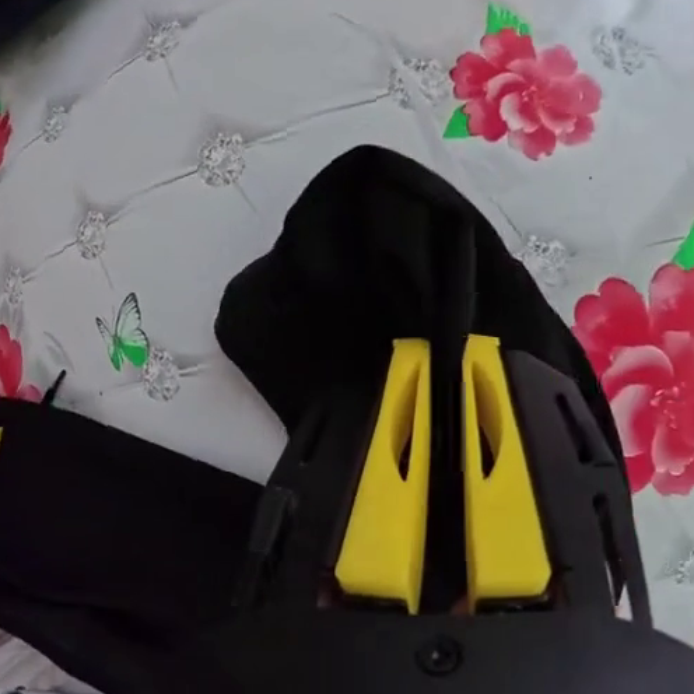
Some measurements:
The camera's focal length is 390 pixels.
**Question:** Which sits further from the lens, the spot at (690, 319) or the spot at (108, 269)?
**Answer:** The spot at (108, 269)

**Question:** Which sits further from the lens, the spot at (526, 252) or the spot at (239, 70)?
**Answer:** The spot at (239, 70)

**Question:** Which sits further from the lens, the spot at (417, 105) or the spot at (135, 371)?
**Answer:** The spot at (135, 371)

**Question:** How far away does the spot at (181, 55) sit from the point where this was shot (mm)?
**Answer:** ~227 millimeters

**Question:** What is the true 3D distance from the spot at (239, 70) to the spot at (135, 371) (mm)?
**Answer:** ~208 millimeters

